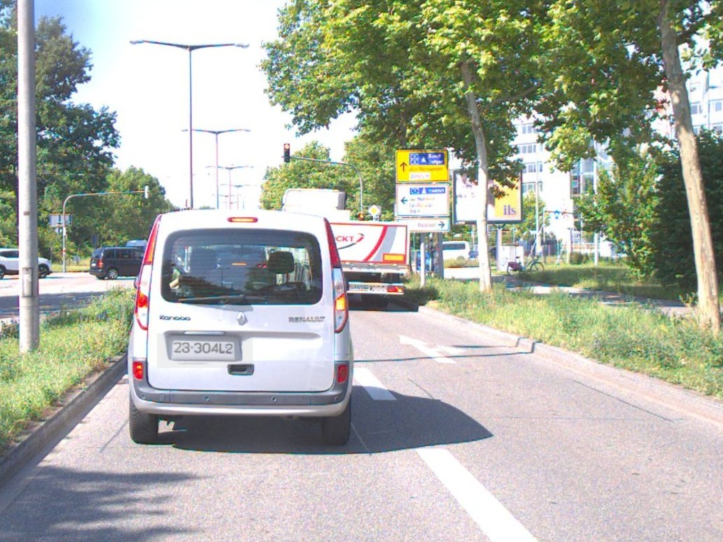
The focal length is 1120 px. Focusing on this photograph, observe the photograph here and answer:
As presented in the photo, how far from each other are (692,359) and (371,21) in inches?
745

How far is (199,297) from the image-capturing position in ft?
26.3

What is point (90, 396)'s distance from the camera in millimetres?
10914

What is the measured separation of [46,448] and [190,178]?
138 feet

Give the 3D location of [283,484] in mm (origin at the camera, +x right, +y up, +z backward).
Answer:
(-520, -1343, -7412)

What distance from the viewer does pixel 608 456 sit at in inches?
343

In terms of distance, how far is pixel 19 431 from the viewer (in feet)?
26.1

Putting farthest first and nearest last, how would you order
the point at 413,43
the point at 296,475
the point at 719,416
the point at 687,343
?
the point at 413,43 > the point at 687,343 > the point at 719,416 > the point at 296,475

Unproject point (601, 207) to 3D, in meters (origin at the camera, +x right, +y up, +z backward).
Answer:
(8.90, 2.28, -42.86)

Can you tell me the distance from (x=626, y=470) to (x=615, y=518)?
164 centimetres

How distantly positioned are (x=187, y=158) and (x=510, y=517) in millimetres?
44129

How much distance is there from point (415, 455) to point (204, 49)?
141ft

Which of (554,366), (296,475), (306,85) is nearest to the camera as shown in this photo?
(296,475)

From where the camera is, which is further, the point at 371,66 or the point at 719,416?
the point at 371,66

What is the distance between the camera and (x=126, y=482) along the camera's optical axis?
287 inches

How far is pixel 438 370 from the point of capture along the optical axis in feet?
48.3

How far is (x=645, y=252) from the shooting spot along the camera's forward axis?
4236 centimetres

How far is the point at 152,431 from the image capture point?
8.25 meters

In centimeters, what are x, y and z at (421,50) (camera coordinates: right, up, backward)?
(166, 580, -3113)

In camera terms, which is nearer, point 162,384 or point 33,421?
point 162,384

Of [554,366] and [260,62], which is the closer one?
[554,366]

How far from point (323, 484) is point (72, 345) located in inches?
281

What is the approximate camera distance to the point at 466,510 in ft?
22.4
